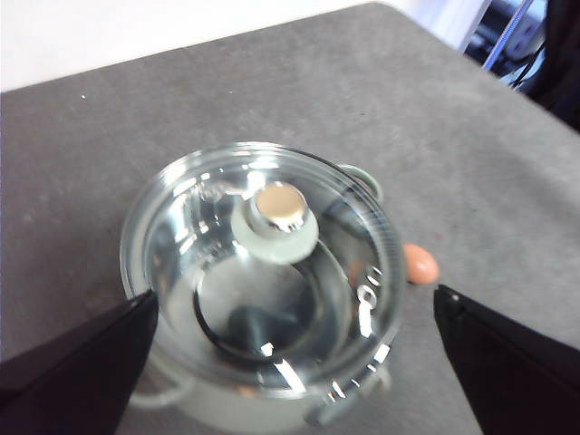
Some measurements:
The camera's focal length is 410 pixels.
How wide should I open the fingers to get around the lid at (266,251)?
Approximately 23.7 centimetres
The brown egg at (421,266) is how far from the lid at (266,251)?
Approximately 26.3 centimetres
